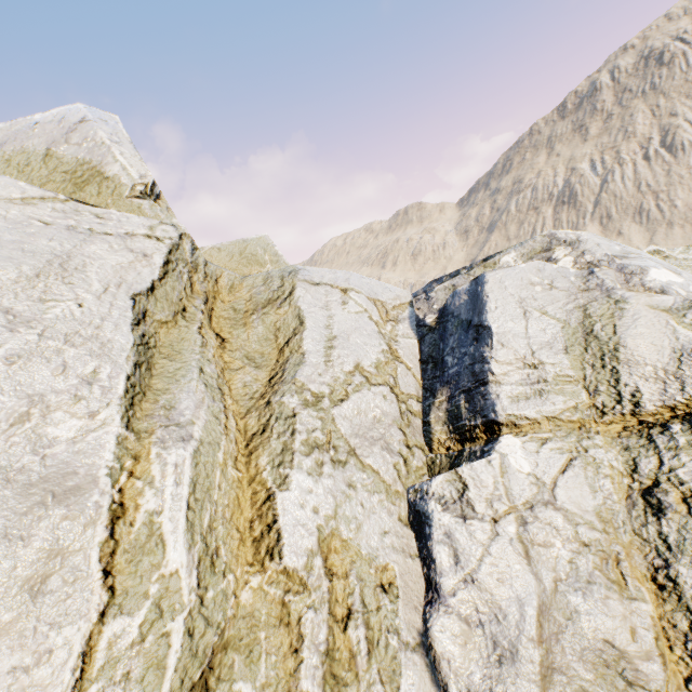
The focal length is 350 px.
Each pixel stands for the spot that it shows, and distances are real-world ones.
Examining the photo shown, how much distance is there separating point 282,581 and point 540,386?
423 centimetres

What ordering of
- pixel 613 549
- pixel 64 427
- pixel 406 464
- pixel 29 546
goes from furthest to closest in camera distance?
pixel 406 464
pixel 613 549
pixel 64 427
pixel 29 546

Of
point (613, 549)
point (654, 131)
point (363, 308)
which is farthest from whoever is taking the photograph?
point (654, 131)

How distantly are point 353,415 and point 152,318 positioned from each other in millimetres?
3329

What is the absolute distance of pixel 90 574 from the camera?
2670 mm

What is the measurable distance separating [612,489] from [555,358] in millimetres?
1893

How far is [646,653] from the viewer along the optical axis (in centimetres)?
327

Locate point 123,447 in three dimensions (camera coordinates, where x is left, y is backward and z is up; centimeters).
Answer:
(223, -348, -102)

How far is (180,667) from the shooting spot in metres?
2.79

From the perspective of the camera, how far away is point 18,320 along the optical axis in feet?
12.2

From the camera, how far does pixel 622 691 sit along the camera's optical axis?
324cm

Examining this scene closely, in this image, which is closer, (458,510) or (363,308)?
(458,510)

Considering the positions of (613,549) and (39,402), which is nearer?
(39,402)

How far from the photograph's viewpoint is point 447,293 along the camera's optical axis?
829 cm

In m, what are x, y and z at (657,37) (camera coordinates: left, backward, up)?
(-59.22, -65.69, 58.61)

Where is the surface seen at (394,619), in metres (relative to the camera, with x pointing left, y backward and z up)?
(-0.53, -3.83, -3.02)

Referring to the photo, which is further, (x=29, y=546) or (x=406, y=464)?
(x=406, y=464)

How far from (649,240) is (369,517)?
58442 millimetres

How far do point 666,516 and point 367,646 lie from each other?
139 inches

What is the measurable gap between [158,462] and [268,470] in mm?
1337

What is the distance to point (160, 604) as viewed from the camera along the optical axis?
284cm

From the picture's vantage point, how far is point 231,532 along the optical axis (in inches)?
151

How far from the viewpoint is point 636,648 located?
3307 mm
